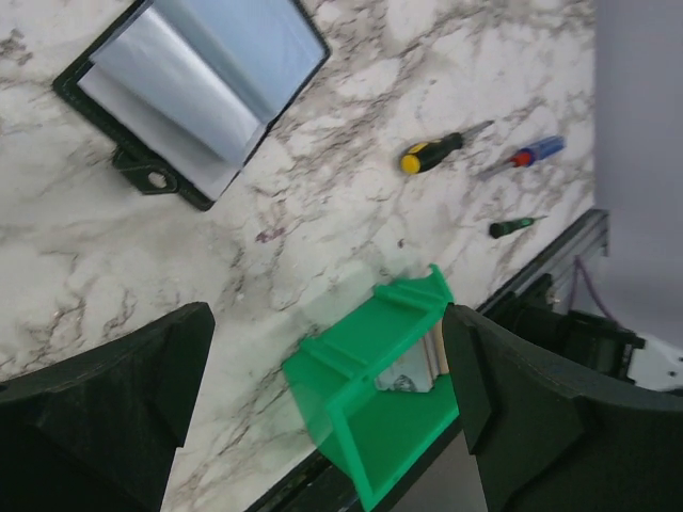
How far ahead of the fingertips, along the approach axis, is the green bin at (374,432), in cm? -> 4.3 cm.
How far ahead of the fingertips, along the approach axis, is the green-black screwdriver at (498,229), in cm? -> 26.8 cm.
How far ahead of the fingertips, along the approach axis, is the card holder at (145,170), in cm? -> 9.4 cm.
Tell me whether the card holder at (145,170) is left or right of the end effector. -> Left.
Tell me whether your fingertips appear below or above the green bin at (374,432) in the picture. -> Above.
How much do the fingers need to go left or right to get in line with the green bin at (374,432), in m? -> 0.033 m to the right.
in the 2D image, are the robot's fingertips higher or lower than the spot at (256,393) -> Higher.
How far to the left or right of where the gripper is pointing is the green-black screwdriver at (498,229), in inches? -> 7.5 in to the right.
